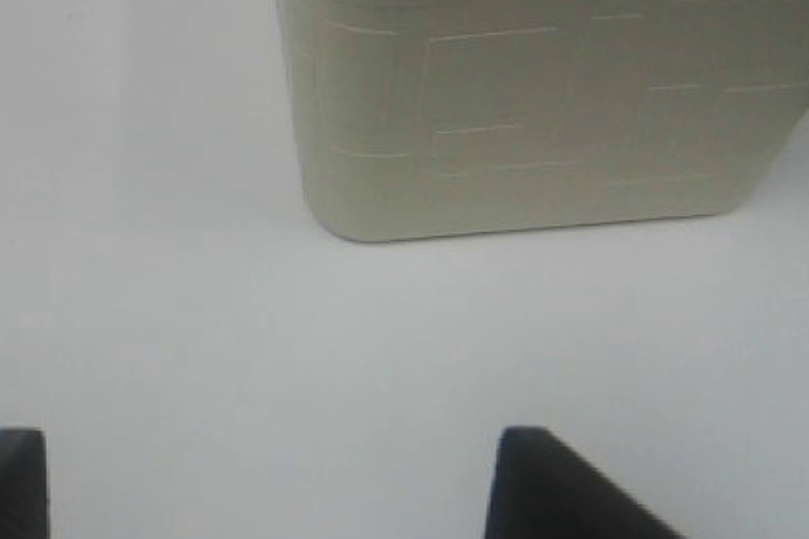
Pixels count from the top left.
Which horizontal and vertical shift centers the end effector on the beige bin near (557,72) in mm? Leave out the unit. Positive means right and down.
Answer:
111, -6
